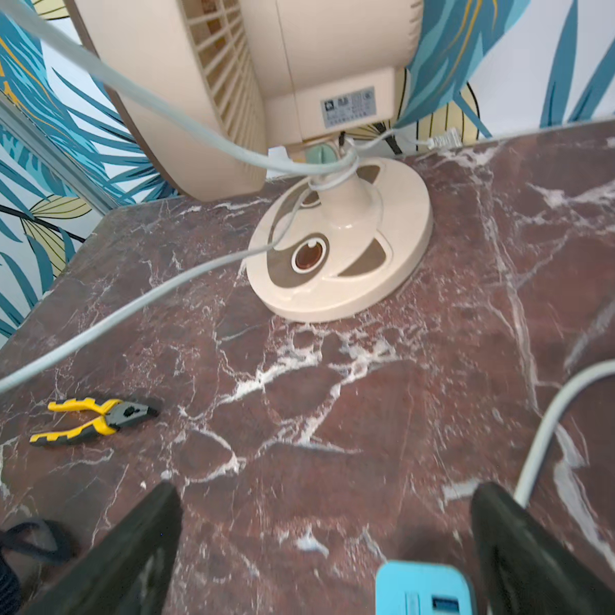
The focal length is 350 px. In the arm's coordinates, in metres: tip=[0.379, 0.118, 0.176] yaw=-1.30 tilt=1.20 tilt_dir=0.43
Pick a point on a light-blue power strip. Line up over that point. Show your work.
Light-blue power strip: pixel (419, 588)
Going straight down, the gripper lands at: (415, 559)
Offset right in the image ≈ 0.001 m
Offset up in the image ≈ -0.012 m
Image right, in the arm's axes = (cos(yaw), sin(yaw)) = (cos(-1.30), sin(-1.30)) = (0.267, -0.964)
Image up, in the arm's axes = (-sin(yaw), cos(yaw)) = (0.964, 0.267)
Move = offset right * image right + offset up * image up = 0.001 * (0.267, -0.964) + (-0.012) * (0.964, 0.267) = (-0.011, -0.004) m
Target = tip + move = (0.379, 0.118) + (-0.011, -0.004) = (0.368, 0.114) m
Length of the move = sqrt((-0.011)^2 + (-0.004)^2) = 0.012 m
Lined up before the move (within 0.02 m)? 0.012 < 0.02, so yes
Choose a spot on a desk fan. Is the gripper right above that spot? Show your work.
Desk fan: pixel (279, 71)
Going straight down, the gripper lands at: (415, 559)
Offset right in the image ≈ -0.021 m
Offset up in the image ≈ 0.237 m
Image right, in the arm's axes = (cos(yaw), sin(yaw)) = (cos(-1.30), sin(-1.30)) = (0.267, -0.964)
Image up, in the arm's axes = (-sin(yaw), cos(yaw)) = (0.964, 0.267)
Move = offset right * image right + offset up * image up = -0.021 * (0.267, -0.964) + 0.237 * (0.964, 0.267) = (0.223, 0.084) m
Target = tip + move = (0.379, 0.118) + (0.223, 0.084) = (0.602, 0.202) m
Length of the move = sqrt(0.223^2 + 0.084^2) = 0.238 m
Lined up (within 0.02 m)? 0.238 >= 0.02, so no
